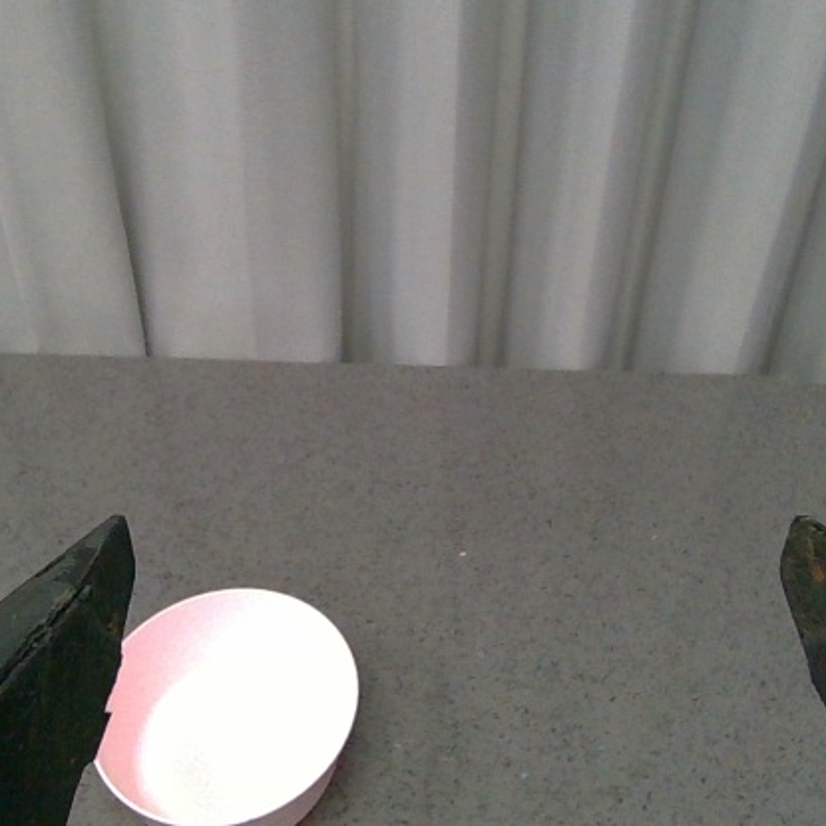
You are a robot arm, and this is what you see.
the bowl located at (231, 705) along-axis offset from fingertips:
189mm
end effector lateral offset to the bowl located at (231, 705):
84mm to the left
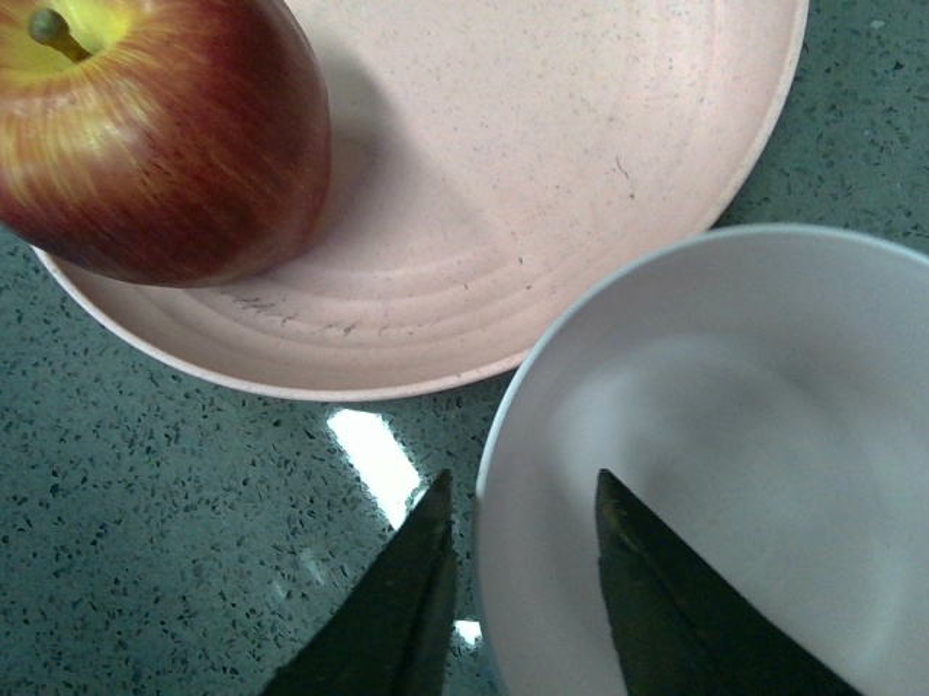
the apple along-axis offset from fingertips:
32mm
end effector lateral offset to the apple:
61mm to the left
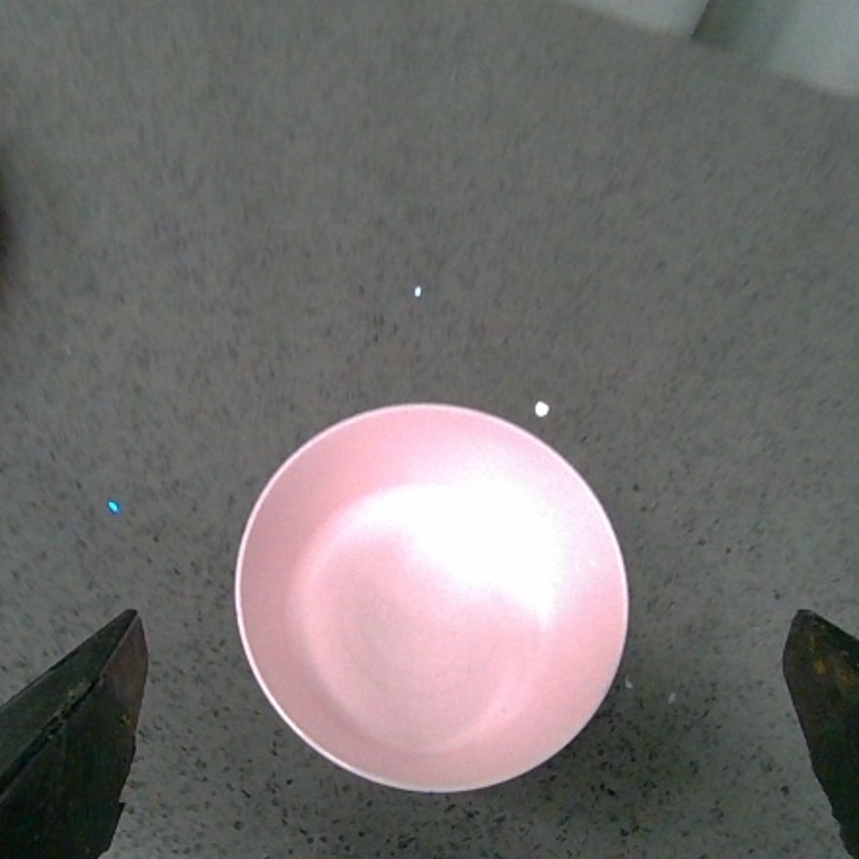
the bowl located at (431, 585) along-axis offset from fingertips:
142mm
